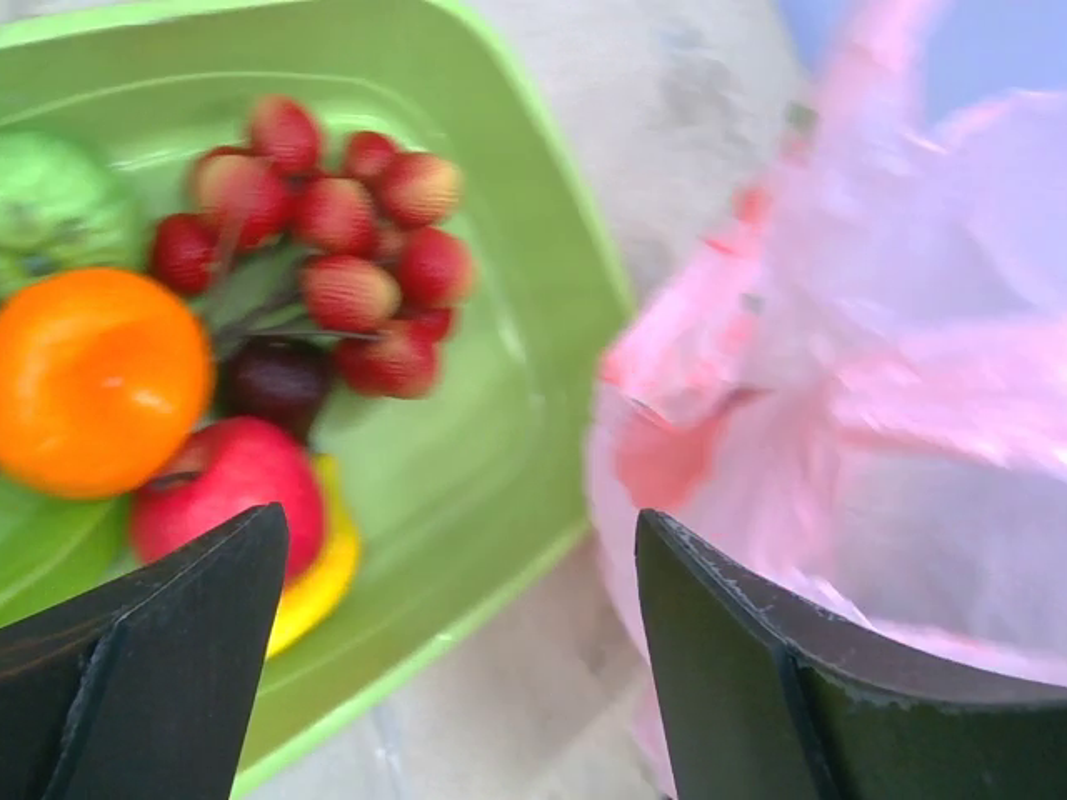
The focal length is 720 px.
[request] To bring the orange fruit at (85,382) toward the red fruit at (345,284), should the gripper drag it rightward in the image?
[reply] yes
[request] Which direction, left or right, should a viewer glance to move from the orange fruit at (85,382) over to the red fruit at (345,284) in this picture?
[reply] right
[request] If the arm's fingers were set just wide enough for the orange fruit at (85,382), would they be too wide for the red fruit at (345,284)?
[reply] yes
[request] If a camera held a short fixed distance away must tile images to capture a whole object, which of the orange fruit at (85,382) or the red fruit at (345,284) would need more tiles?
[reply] the orange fruit
